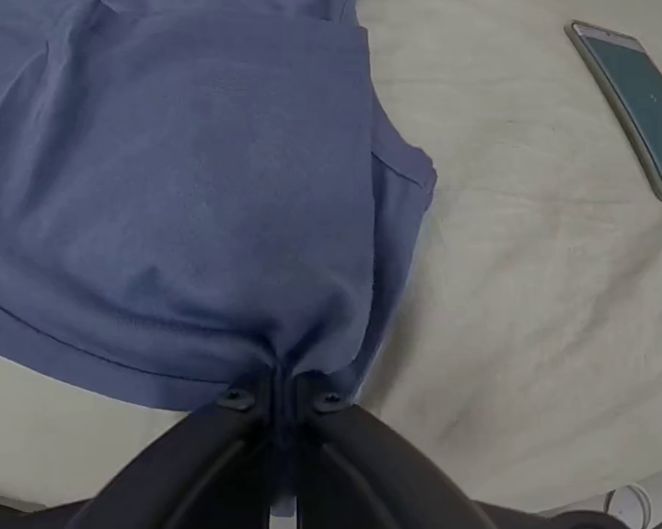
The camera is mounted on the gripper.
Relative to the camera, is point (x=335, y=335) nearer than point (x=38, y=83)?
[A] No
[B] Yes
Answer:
B
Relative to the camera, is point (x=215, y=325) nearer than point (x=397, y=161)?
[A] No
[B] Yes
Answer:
B
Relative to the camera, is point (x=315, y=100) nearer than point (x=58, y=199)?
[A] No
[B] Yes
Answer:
A
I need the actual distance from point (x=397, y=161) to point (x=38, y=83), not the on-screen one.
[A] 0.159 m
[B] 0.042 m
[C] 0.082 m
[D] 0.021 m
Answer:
A
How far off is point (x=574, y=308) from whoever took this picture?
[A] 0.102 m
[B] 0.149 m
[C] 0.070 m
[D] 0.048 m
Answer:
B
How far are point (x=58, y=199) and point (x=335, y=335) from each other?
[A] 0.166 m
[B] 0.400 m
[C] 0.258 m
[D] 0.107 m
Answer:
D
